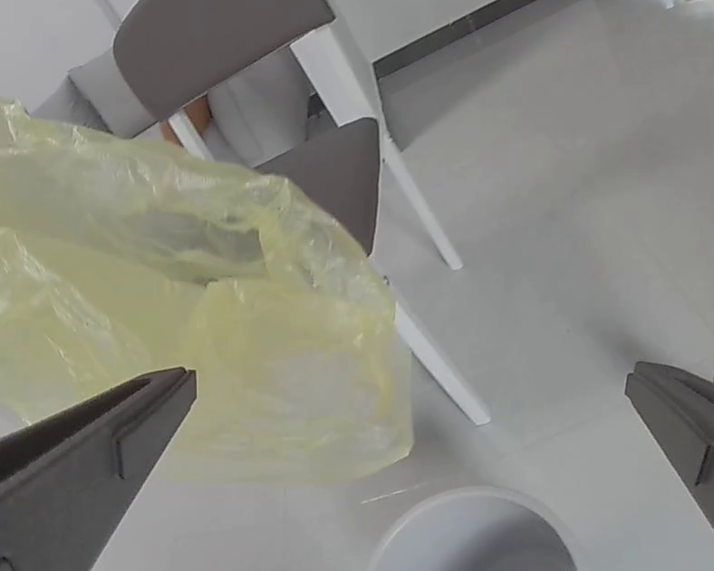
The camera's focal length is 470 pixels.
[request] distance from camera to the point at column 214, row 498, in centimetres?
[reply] 98.1
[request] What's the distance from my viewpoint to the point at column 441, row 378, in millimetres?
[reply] 705
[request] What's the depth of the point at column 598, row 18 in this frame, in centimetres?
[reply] 142.3
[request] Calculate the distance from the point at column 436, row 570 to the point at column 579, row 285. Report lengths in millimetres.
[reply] 548
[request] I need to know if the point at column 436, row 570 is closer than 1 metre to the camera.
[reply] yes
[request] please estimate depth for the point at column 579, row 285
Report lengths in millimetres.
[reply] 847
